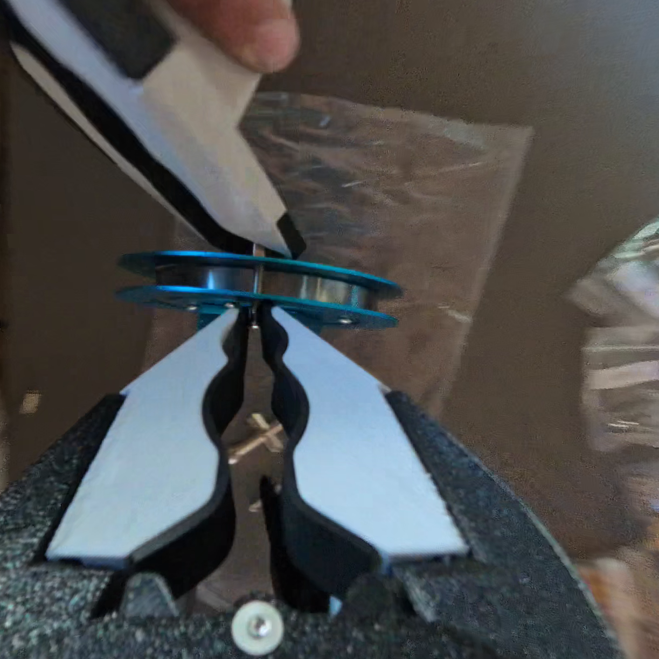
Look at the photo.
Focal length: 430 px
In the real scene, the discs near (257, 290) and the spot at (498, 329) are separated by 157 mm, point to point.
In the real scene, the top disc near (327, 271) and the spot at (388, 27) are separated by 176 mm, point to point.
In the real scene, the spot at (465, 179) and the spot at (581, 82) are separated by 66 mm, point to point.
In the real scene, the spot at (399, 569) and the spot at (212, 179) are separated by 100 mm, point to point.
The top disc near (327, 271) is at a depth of 138 mm.
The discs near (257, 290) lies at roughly 136 mm from the camera.
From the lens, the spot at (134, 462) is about 72 mm away.
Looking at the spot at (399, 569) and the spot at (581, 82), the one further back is the spot at (581, 82).
